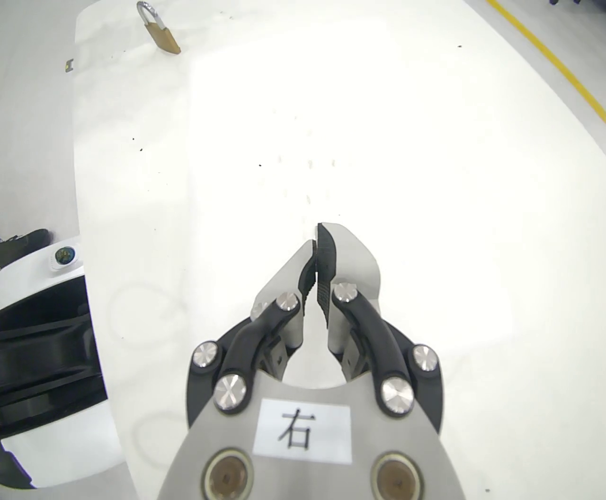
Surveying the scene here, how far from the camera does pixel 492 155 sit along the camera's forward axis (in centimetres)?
22.5

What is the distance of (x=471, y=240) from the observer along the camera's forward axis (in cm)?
20.1

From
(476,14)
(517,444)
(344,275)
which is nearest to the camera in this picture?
(344,275)

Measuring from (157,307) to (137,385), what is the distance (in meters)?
0.068

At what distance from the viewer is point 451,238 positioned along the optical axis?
0.203 metres

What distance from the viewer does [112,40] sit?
1.078 ft

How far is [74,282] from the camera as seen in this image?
509 millimetres

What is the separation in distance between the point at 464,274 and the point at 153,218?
30.0 cm

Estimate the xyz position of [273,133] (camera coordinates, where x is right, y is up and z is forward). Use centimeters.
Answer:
(-3.5, 11.2, 24.8)

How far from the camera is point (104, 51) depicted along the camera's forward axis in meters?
0.322

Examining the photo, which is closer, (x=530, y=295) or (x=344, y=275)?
(x=344, y=275)

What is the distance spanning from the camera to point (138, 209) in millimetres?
232

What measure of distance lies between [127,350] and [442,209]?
1.039 ft

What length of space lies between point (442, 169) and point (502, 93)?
0.135 metres

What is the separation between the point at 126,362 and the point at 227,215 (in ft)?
0.529

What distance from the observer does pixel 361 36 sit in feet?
0.939

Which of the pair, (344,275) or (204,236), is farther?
(204,236)

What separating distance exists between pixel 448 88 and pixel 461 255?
19.6 cm

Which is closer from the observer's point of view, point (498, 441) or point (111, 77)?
point (498, 441)

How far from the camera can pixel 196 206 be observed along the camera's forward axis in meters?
0.228

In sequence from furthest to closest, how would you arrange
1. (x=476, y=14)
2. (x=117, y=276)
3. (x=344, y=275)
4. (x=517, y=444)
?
(x=476, y=14) → (x=117, y=276) → (x=517, y=444) → (x=344, y=275)

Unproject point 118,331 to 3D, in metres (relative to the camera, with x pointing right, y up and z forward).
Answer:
(-0.173, -0.089, 0.197)

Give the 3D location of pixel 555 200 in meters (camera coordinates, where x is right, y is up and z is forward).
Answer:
(0.243, 0.034, 0.207)
